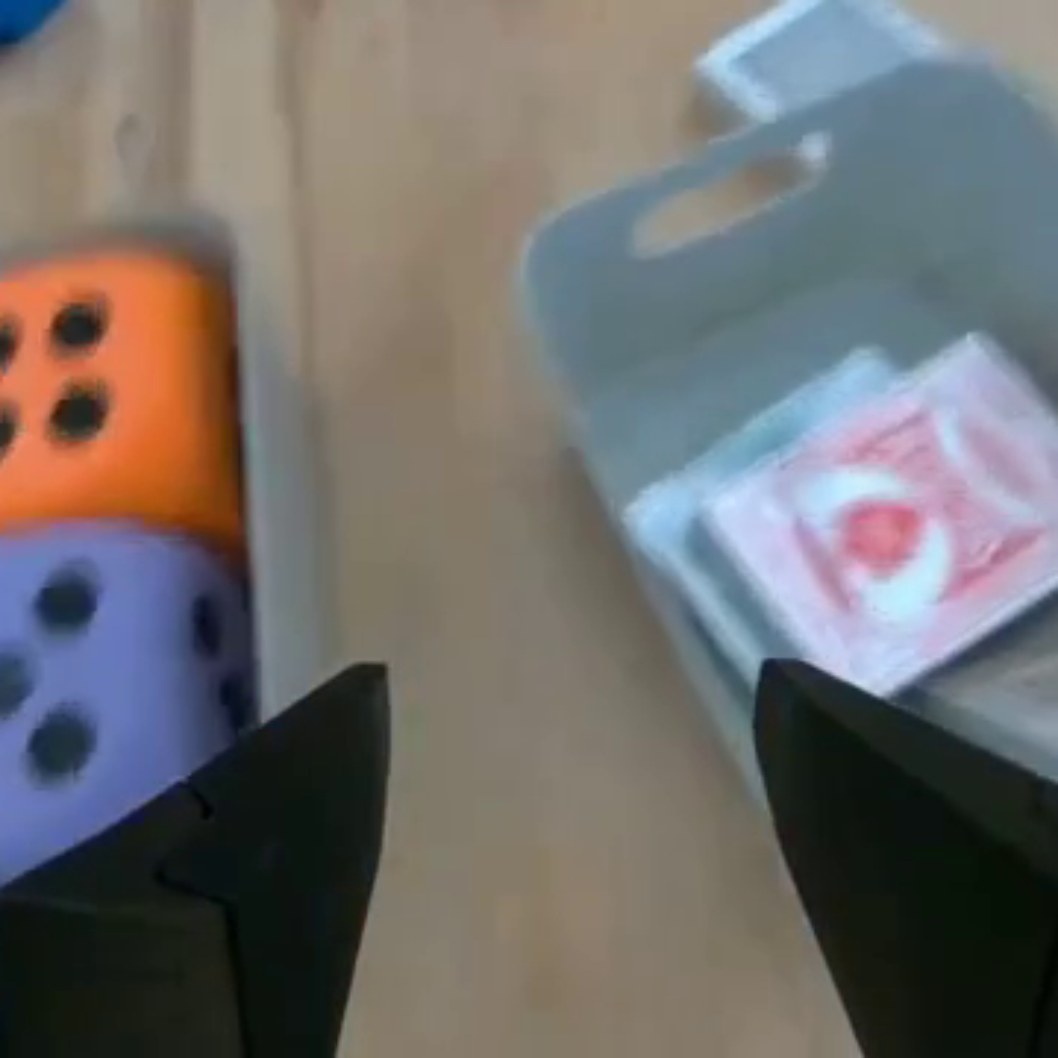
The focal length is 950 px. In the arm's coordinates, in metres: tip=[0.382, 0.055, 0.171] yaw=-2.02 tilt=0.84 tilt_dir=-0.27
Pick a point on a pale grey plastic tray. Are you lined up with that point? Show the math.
Pale grey plastic tray: at (959, 230)
Spot straight below the gripper: (634, 876)
Offset right in the picture ≈ 0.106 m
Offset up in the picture ≈ 0.168 m
Picture right, in the arm's axes = (cos(yaw), sin(yaw)) = (cos(-2.02), sin(-2.02)) = (-0.434, -0.901)
Picture up, in the arm's axes = (-sin(yaw), cos(yaw)) = (0.901, -0.434)
Move = offset right × picture right + offset up × picture up = 0.106 × (-0.434, -0.901) + 0.168 × (0.901, -0.434) = (0.105, -0.168) m
Goal = tip + move = (0.382, 0.055) + (0.105, -0.168) = (0.487, -0.113) m
Distance to move = √(0.105² + (-0.168)²) = 0.198 m
Lined up (within 0.02 m)? 0.198 ≥ 0.02, so no
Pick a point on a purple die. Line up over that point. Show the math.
Purple die: at (51, 692)
Spot straight below the gripper: (634, 876)
Offset right in the picture ≈ -0.119 m
Offset up in the picture ≈ 0.029 m
Picture right, in the arm's axes = (cos(yaw), sin(yaw)) = (cos(-2.02), sin(-2.02)) = (-0.434, -0.901)
Picture up, in the arm's axes = (-sin(yaw), cos(yaw)) = (0.901, -0.434)
Move = offset right × picture right + offset up × picture up = -0.119 × (-0.434, -0.901) + 0.029 × (0.901, -0.434) = (0.078, 0.095) m
Goal = tip + move = (0.382, 0.055) + (0.078, 0.095) = (0.460, 0.150) m
Distance to move = √(0.078² + 0.095²) = 0.123 m
Lined up before moving (within 0.02 m)? 0.123 ≥ 0.02, so no
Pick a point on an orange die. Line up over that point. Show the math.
Orange die: at (72, 395)
Spot straight below the gripper: (634, 876)
Offset right in the picture ≈ -0.128 m
Offset up in the picture ≈ 0.105 m
Picture right, in the arm's axes = (cos(yaw), sin(yaw)) = (cos(-2.02), sin(-2.02)) = (-0.434, -0.901)
Picture up, in the arm's axes = (-sin(yaw), cos(yaw)) = (0.901, -0.434)
Move = offset right × picture right + offset up × picture up = -0.128 × (-0.434, -0.901) + 0.105 × (0.901, -0.434) = (0.150, 0.070) m
Goal = tip + move = (0.382, 0.055) + (0.150, 0.070) = (0.532, 0.125) m
Distance to move = √(0.150² + 0.070²) = 0.166 m
Lined up before moving (within 0.02 m)? 0.166 ≥ 0.02, so no
